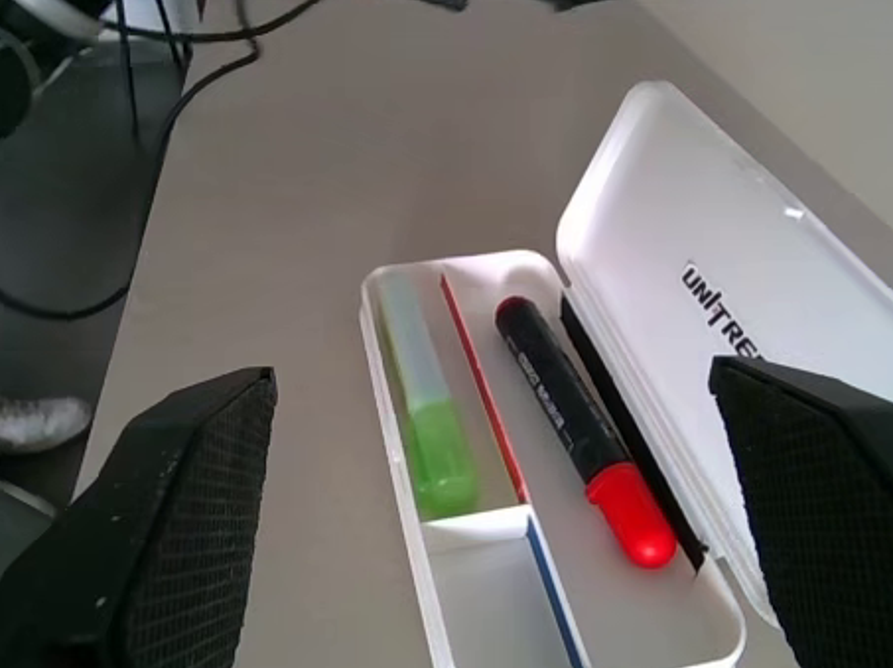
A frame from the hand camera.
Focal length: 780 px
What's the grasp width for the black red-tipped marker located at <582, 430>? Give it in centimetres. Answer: 1.7 centimetres
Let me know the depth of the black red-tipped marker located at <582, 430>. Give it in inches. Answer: 10.9 inches
